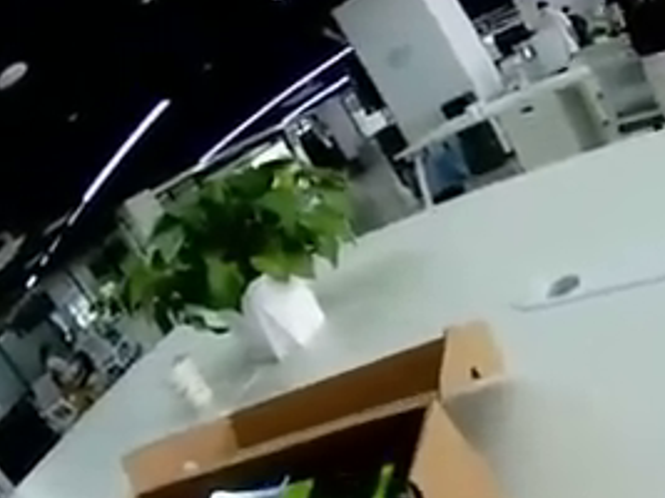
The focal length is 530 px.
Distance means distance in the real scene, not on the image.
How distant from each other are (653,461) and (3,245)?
6.460 m

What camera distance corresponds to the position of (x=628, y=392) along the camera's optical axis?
1.000 ft

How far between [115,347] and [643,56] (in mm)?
5122

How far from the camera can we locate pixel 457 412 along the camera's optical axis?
0.406 meters

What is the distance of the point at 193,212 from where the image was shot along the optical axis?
69.4 centimetres

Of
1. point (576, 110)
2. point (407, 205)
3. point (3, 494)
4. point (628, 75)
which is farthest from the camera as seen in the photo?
point (407, 205)

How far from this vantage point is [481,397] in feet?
1.325

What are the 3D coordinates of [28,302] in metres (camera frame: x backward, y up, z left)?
(-5.649, -0.434, 3.725)

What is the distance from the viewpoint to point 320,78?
242.20 inches

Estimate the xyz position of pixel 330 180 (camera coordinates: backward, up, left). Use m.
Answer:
(-0.819, 0.108, 0.005)

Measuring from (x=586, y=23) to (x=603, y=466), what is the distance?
22.343 ft

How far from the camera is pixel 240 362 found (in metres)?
0.939

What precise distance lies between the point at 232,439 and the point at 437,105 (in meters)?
5.338

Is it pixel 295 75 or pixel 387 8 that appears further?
pixel 295 75

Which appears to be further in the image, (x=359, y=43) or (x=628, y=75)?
(x=359, y=43)

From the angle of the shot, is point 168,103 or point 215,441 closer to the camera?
point 215,441

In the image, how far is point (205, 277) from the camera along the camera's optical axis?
29.54 inches

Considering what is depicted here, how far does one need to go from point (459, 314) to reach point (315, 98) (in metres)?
6.024

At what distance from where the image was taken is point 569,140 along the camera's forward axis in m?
2.924

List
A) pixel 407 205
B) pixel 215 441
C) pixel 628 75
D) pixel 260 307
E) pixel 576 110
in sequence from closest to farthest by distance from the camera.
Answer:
1. pixel 215 441
2. pixel 260 307
3. pixel 628 75
4. pixel 576 110
5. pixel 407 205

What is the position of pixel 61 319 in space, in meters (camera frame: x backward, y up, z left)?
(-5.770, -0.682, 3.324)

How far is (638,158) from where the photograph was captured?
76.7 centimetres

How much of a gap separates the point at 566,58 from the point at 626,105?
2.593m
